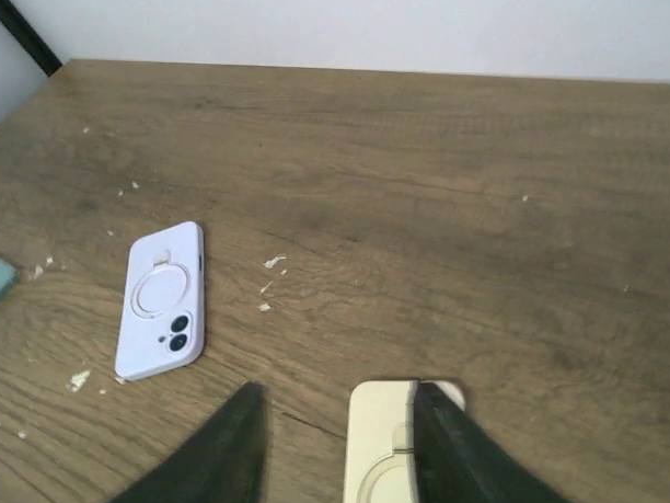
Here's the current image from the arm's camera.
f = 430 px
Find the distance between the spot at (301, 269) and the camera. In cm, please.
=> 37.7 cm
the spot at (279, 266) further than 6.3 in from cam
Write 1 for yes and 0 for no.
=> 1
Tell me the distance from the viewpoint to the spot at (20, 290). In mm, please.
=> 449 mm
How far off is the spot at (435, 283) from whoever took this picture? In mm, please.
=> 338 mm
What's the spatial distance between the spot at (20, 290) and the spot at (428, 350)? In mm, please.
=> 429 mm
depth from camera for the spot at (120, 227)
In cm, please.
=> 46.9 cm
